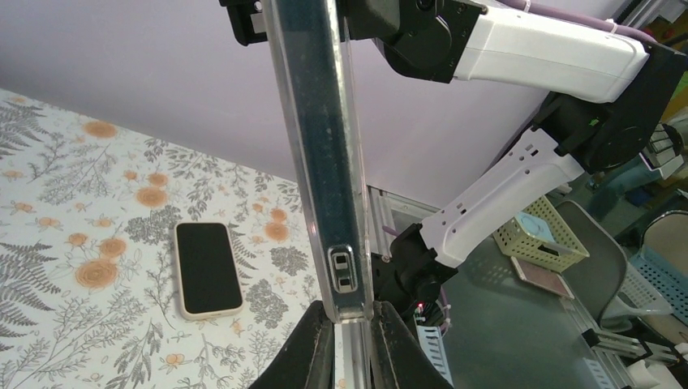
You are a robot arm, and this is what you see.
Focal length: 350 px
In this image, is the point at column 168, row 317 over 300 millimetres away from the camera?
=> yep
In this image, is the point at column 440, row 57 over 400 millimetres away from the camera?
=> nope
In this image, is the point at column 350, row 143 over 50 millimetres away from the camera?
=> yep
